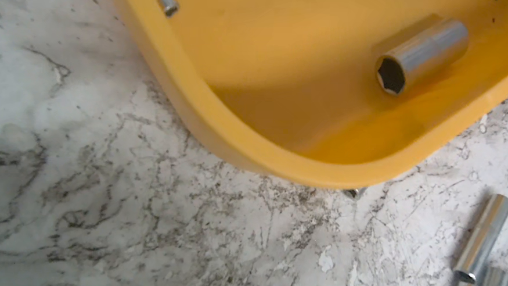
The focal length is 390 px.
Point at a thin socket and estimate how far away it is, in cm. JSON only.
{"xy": [496, 210], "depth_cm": 19.6}
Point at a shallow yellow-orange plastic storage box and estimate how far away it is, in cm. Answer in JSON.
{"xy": [263, 56], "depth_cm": 15.7}
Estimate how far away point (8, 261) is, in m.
0.119
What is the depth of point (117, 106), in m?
0.136
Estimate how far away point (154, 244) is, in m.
0.136
